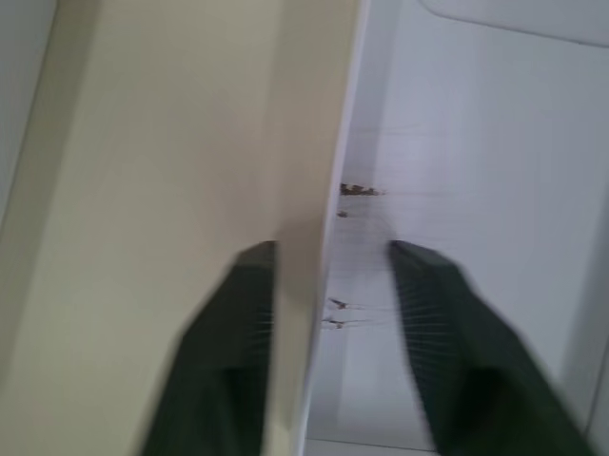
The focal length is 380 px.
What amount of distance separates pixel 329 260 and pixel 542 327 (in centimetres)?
6.9

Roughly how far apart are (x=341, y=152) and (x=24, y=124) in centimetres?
9.3

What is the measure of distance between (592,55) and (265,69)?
0.095 metres

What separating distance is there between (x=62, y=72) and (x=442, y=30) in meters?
0.110

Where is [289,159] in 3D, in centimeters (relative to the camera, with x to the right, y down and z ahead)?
(-0.3, -1.9, 10.2)

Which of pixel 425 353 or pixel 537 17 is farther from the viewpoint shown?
pixel 537 17

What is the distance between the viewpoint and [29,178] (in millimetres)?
111

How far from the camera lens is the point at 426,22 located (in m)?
0.104

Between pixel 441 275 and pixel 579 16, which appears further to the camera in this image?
pixel 579 16

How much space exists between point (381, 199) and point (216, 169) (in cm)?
4.8

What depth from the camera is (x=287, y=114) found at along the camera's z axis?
103mm

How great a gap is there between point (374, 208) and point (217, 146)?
4.9cm

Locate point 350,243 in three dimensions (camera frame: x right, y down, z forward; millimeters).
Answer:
(14, 5, 107)

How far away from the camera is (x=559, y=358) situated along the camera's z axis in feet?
0.374

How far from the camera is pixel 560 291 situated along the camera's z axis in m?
0.112

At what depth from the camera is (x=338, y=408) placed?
110 mm

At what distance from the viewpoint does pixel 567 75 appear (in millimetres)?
108

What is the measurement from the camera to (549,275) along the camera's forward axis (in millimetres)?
112

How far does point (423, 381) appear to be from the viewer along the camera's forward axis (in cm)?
7.7

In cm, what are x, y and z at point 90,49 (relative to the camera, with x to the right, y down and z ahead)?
(-6.1, -5.2, 10.8)
